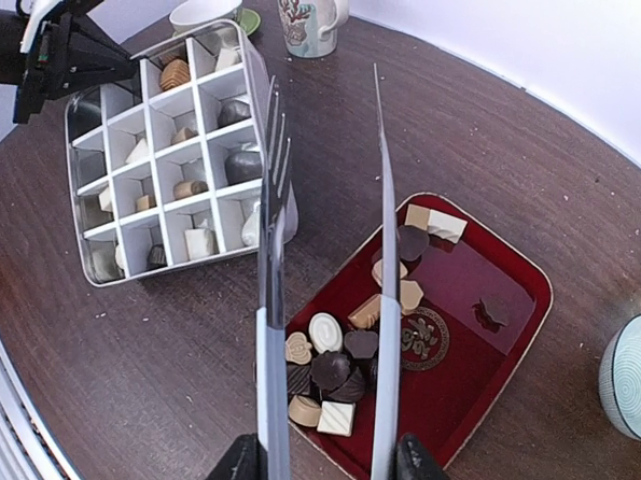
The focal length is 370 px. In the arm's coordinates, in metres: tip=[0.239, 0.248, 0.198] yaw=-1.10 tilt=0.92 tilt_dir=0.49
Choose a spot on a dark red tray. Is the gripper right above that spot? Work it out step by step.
Dark red tray: pixel (446, 398)
Where the gripper would land: (333, 444)
Error right in the picture ≈ 0.091 m
Error up in the picture ≈ 0.031 m
Picture right, in the arm's axes = (cos(yaw), sin(yaw)) = (cos(-1.10), sin(-1.10)) = (0.454, -0.891)
Picture up, in the arm's axes = (-sin(yaw), cos(yaw)) = (0.891, 0.454)
Move = error right * picture right + error up * picture up = 0.091 * (0.454, -0.891) + 0.031 * (0.891, 0.454) = (0.069, -0.067) m
Goal = tip + move = (0.239, 0.248) + (0.069, -0.067) = (0.308, 0.181) m
Length of the move = sqrt(0.069^2 + (-0.067)^2) = 0.096 m
Lined up (within 0.02 m)? 0.096 >= 0.02, so no
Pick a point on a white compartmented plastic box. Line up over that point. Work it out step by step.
White compartmented plastic box: pixel (111, 117)
Where the gripper would land: (333, 444)
Error right in the picture ≈ -0.180 m
Error up in the picture ≈ 0.233 m
Picture right, in the arm's axes = (cos(yaw), sin(yaw)) = (cos(-1.10), sin(-1.10)) = (0.454, -0.891)
Picture up, in the arm's axes = (-sin(yaw), cos(yaw)) = (0.891, 0.454)
Move = error right * picture right + error up * picture up = -0.180 * (0.454, -0.891) + 0.233 * (0.891, 0.454) = (0.126, 0.266) m
Goal = tip + move = (0.239, 0.248) + (0.126, 0.266) = (0.365, 0.514) m
Length of the move = sqrt(0.126^2 + 0.266^2) = 0.294 m
Lined up to begin with (within 0.02 m)? 0.294 >= 0.02, so no
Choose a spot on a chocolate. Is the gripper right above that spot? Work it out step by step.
Chocolate: pixel (331, 368)
Where the gripper would land: (333, 444)
Error right in the picture ≈ -0.001 m
Error up in the picture ≈ 0.058 m
Picture right, in the arm's axes = (cos(yaw), sin(yaw)) = (cos(-1.10), sin(-1.10)) = (0.454, -0.891)
Picture up, in the arm's axes = (-sin(yaw), cos(yaw)) = (0.891, 0.454)
Move = error right * picture right + error up * picture up = -0.001 * (0.454, -0.891) + 0.058 * (0.891, 0.454) = (0.051, 0.027) m
Goal = tip + move = (0.239, 0.248) + (0.051, 0.027) = (0.290, 0.275) m
Length of the move = sqrt(0.051^2 + 0.027^2) = 0.058 m
Lined up (within 0.02 m)? 0.058 >= 0.02, so no
